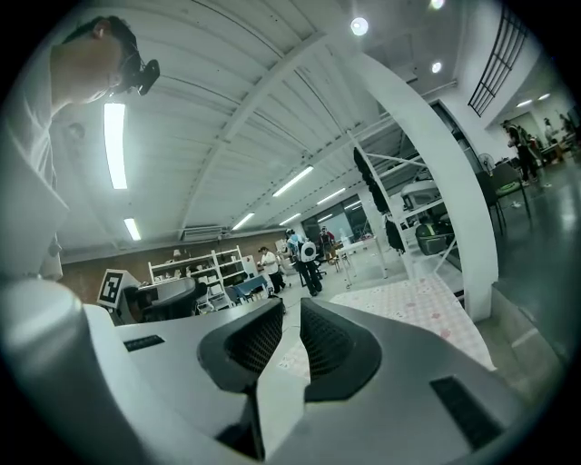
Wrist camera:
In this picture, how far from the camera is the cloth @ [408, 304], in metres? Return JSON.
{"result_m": 0.471}
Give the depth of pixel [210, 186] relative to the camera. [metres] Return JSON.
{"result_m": 2.578}
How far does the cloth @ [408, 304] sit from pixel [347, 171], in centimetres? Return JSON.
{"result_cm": 448.2}
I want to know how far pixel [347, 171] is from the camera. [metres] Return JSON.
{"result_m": 4.051}
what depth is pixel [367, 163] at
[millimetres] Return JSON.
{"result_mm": 1107}
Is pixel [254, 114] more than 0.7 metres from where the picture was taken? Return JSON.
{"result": true}
